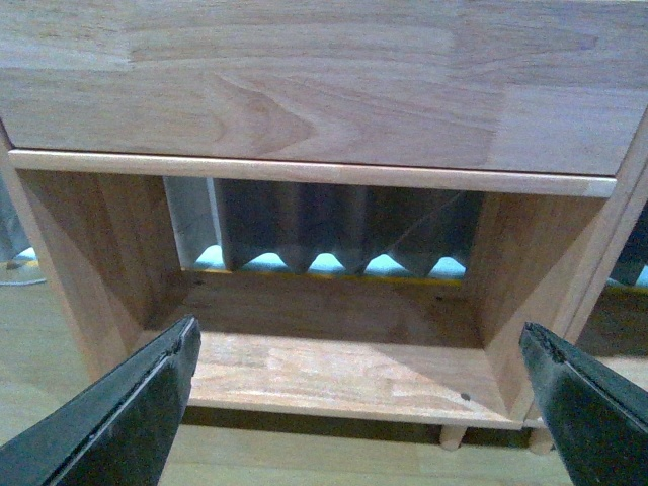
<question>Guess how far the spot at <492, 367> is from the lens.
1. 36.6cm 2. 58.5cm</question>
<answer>2</answer>
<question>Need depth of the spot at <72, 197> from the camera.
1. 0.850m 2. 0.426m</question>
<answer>2</answer>
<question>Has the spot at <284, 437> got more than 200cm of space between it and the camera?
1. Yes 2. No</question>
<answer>2</answer>
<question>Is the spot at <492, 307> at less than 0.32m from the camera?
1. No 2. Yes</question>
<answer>1</answer>
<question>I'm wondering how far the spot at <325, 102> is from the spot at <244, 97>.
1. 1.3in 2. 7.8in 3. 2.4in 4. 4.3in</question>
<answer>3</answer>
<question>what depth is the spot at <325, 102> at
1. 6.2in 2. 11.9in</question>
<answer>2</answer>
